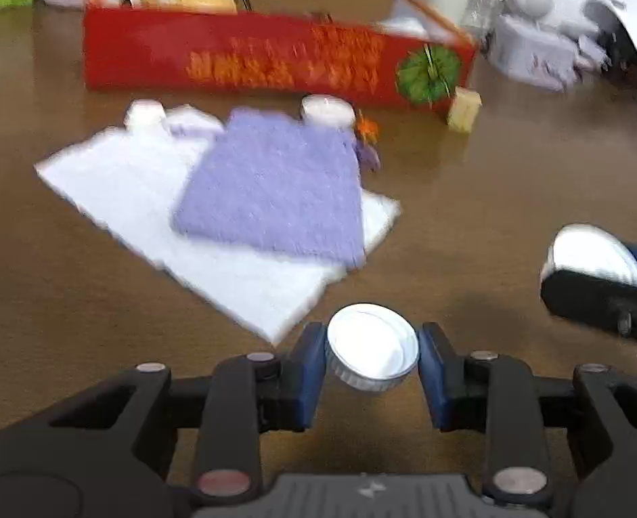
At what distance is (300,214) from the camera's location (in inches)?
10.31

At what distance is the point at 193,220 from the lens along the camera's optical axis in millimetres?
240

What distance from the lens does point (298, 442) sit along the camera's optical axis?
0.172 metres

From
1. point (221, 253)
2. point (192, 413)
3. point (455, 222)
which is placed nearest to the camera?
point (192, 413)

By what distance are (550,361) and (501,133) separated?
26.4cm

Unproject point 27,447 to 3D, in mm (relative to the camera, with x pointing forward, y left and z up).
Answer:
(65, 45, -30)

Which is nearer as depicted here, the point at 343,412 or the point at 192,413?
the point at 192,413

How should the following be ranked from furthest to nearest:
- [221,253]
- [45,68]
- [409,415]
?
[45,68] > [221,253] > [409,415]

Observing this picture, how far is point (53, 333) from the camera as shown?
18.7 centimetres

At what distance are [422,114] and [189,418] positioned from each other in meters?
0.368

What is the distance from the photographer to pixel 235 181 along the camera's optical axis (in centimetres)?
27.1

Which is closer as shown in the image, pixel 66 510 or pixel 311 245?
pixel 66 510

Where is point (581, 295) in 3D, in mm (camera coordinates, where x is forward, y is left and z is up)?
(159, -91, -14)

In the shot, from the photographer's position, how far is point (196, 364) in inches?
7.49

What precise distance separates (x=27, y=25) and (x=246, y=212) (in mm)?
434

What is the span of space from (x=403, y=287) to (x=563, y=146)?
28.4 cm

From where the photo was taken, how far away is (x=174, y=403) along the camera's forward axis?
0.313 ft

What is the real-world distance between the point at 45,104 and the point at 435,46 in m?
0.311

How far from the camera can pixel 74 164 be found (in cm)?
27.2

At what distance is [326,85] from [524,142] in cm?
18.3

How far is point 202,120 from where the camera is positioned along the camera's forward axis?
33.2 centimetres

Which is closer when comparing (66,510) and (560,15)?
(66,510)

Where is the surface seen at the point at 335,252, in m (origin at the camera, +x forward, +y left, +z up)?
(0.246, -0.008, 0.003)
